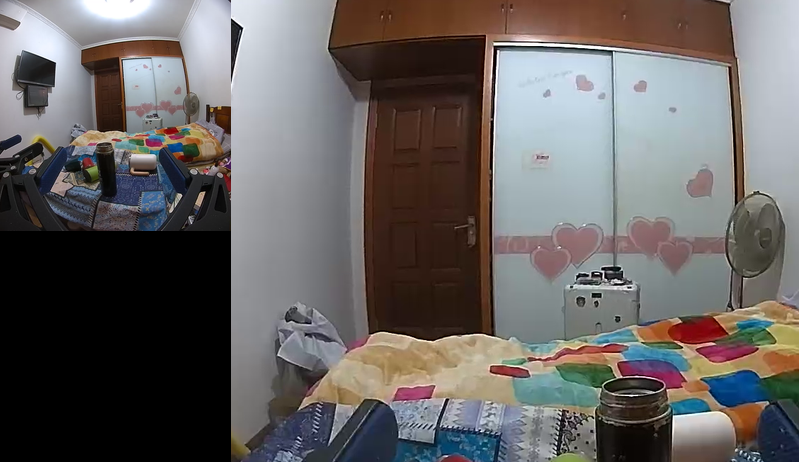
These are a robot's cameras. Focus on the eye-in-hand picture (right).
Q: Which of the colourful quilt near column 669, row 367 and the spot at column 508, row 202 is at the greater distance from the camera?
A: The spot at column 508, row 202 is the farther one.
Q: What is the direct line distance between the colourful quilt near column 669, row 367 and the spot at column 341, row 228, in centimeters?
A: Approximately 245.7 cm.
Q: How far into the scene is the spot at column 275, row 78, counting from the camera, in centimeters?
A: 182.7 cm from the camera.
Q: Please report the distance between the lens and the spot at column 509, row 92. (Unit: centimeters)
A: Around 247.5 cm.
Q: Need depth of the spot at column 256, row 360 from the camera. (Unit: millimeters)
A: It's 1611 mm away.
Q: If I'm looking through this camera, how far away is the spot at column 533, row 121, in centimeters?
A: 247.3 cm.
